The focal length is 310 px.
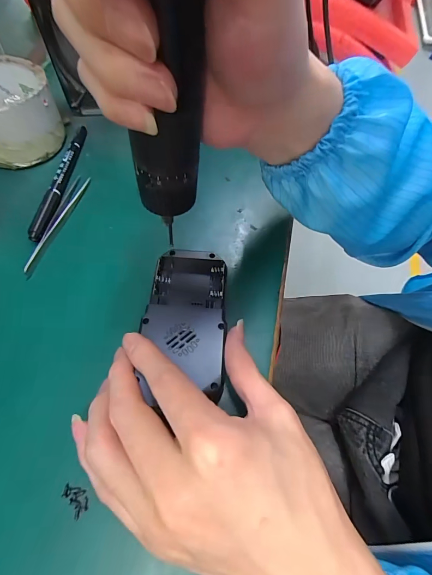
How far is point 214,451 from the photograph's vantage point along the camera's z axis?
12.5cm

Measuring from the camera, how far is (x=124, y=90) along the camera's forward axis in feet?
0.377

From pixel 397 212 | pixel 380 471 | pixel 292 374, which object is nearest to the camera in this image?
pixel 397 212

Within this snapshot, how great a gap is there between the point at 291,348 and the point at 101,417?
0.822 feet

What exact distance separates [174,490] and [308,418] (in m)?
0.297

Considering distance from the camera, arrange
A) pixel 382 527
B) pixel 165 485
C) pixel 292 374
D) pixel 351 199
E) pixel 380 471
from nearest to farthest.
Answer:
pixel 165 485
pixel 351 199
pixel 382 527
pixel 380 471
pixel 292 374

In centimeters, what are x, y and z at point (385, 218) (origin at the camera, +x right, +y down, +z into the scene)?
(12.4, -5.1, 22.9)

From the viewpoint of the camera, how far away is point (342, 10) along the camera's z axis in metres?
0.384

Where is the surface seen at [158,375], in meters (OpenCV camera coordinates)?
(-0.030, 0.047, 0.165)

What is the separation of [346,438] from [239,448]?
0.240m

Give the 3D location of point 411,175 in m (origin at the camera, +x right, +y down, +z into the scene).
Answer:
(0.137, -0.079, 0.220)

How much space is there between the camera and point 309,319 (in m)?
0.376

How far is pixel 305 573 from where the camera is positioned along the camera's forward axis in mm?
133

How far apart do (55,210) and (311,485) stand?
26.7 centimetres

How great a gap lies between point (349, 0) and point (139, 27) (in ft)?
1.430

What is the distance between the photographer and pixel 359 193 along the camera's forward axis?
18.7cm

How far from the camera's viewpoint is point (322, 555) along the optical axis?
0.444 ft

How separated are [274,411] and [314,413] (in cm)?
24.1

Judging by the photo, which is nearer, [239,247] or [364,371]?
[239,247]

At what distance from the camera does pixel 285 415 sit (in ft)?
0.560

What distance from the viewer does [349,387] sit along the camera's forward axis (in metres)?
0.365

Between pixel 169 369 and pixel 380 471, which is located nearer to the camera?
pixel 169 369

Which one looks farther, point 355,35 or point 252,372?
point 355,35
